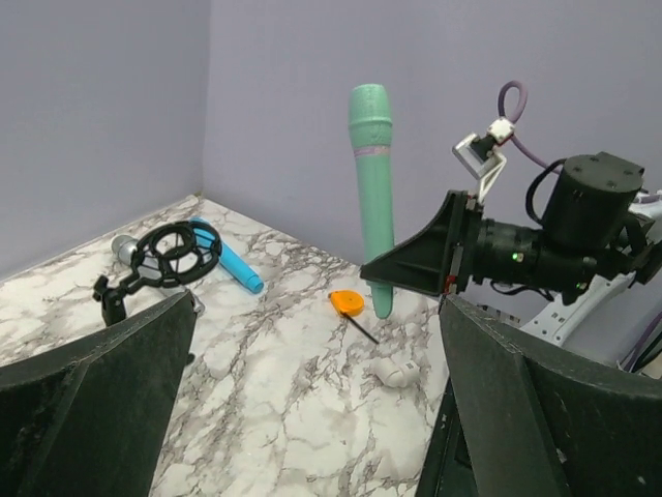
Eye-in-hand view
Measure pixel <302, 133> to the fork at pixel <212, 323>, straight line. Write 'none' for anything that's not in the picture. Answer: none
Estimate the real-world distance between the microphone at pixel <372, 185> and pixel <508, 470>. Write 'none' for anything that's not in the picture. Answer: 33.1 cm
